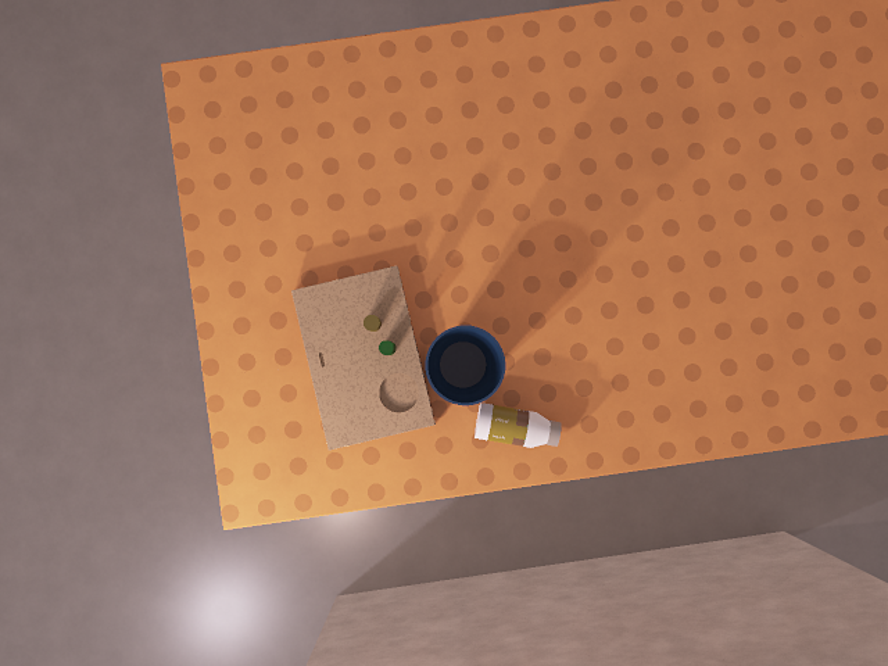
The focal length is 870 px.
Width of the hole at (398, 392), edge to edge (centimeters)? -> 4.8
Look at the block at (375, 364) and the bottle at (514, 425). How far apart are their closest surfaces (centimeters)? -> 5.0
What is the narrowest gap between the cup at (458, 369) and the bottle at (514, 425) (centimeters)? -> 1.6
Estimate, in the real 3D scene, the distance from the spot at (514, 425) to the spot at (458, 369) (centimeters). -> 10.1
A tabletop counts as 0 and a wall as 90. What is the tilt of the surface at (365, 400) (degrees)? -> 0
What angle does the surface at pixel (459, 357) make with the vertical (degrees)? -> 90
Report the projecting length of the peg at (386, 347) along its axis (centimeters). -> 6.3
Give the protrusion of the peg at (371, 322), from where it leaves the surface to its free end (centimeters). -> 2.9
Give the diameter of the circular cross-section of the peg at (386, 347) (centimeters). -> 1.7
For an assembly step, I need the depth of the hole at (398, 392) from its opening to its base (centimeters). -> 0.7
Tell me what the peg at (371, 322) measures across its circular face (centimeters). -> 2.0
